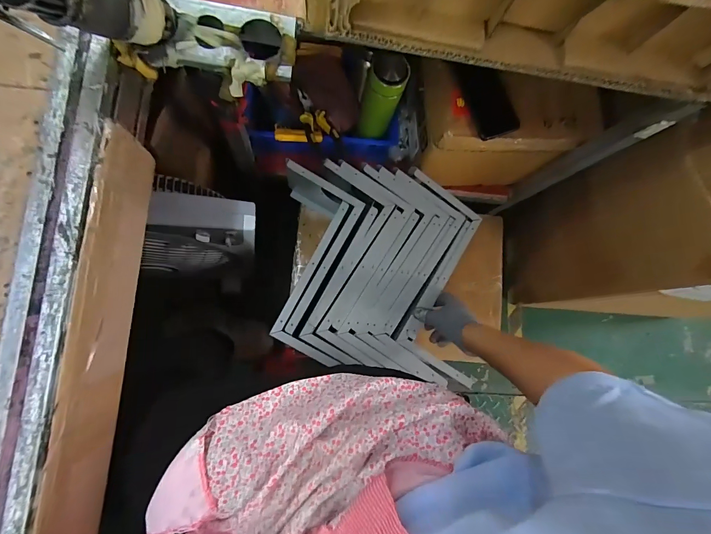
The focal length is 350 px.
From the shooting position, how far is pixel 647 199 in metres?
0.58

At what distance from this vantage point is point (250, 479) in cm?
33.4

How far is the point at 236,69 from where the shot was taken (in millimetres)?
309

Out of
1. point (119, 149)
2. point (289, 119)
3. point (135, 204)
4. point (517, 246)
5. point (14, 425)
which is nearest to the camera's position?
point (14, 425)

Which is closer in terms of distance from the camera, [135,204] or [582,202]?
[135,204]

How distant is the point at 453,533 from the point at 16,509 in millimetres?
296

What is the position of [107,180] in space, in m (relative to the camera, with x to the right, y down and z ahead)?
(-0.206, -0.072, 0.290)

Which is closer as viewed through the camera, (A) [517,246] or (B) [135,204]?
(B) [135,204]

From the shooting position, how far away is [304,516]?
31.8 centimetres

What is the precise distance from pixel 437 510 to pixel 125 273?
1.127 ft

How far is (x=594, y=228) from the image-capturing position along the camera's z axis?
2.323ft

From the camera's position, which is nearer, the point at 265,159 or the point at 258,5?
the point at 258,5

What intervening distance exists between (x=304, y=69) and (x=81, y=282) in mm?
557

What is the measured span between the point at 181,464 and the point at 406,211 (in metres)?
0.48

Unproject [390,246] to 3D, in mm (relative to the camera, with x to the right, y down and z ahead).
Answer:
(62, -35, 619)

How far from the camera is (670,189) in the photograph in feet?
1.80

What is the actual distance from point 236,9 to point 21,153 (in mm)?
212

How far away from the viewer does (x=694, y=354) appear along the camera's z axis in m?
1.17

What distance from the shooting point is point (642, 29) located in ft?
1.07

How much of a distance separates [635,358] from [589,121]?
0.89 meters

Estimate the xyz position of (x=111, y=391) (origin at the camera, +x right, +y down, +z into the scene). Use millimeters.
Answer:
(-221, 112, 315)

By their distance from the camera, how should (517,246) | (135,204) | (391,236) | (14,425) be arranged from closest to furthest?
(14,425), (135,204), (391,236), (517,246)

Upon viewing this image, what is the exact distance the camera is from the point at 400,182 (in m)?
0.63
